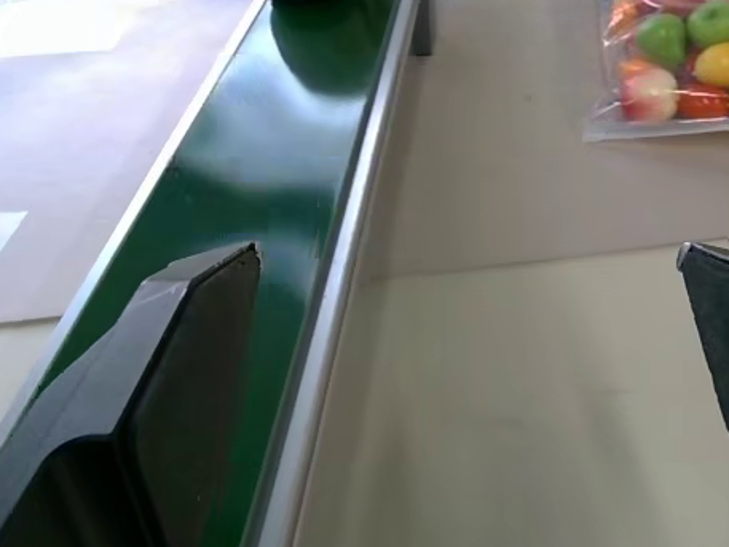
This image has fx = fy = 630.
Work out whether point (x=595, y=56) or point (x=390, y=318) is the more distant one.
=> point (x=595, y=56)
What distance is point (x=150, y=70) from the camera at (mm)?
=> 460
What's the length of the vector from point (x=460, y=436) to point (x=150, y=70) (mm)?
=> 363
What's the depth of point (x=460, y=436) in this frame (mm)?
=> 230
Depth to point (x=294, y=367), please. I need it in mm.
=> 180
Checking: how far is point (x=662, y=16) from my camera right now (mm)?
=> 353
